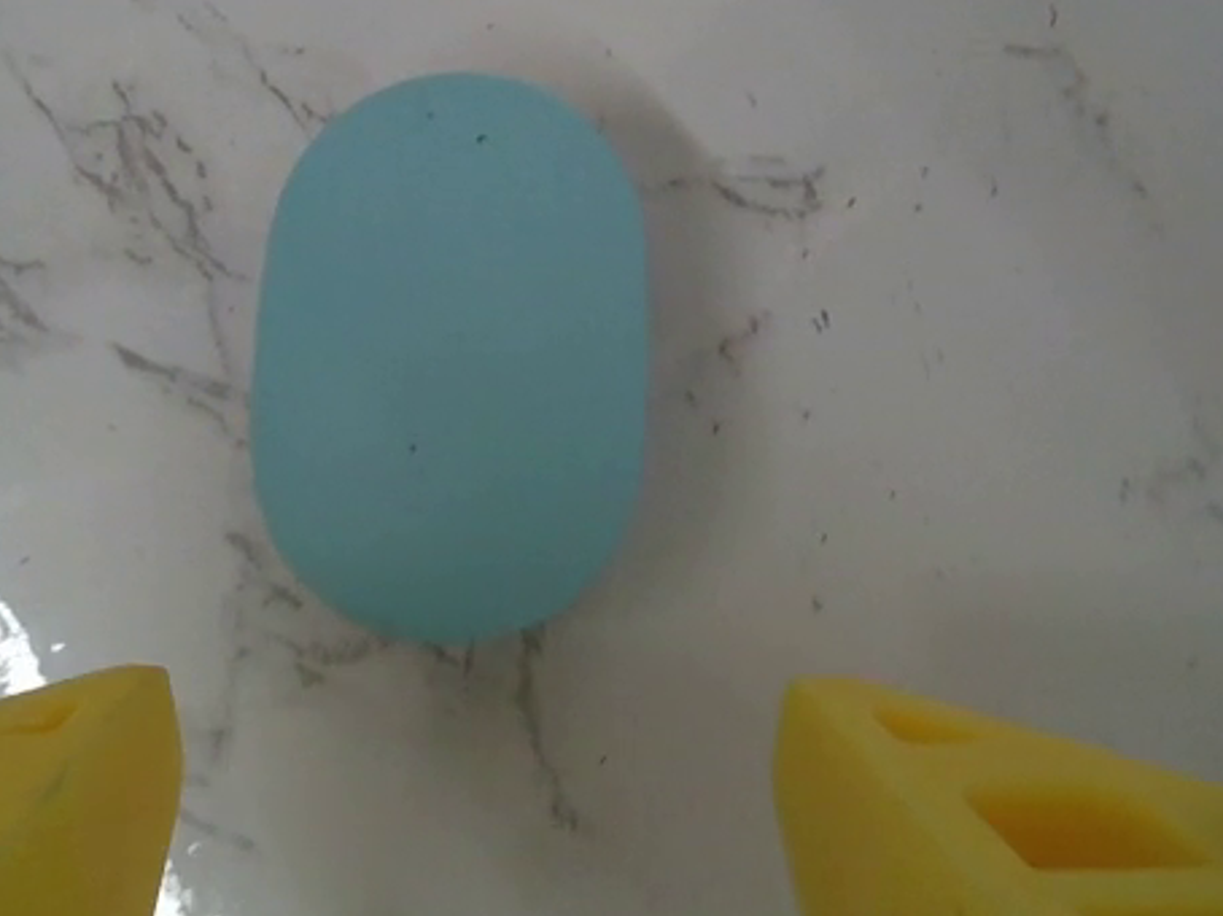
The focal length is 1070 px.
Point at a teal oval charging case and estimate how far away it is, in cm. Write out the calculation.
Pixel: (451, 356)
Edges: (449, 74), (449, 642)
Apparent span = 642 - 74 = 568 px
Real span ≈ 6.1 cm
Distance = focal length * real span / apparent span = 1070 * 6.1 / 568 = 11.5 cm
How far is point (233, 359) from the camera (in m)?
0.14
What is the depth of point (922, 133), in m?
0.13
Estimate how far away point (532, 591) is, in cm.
11.0
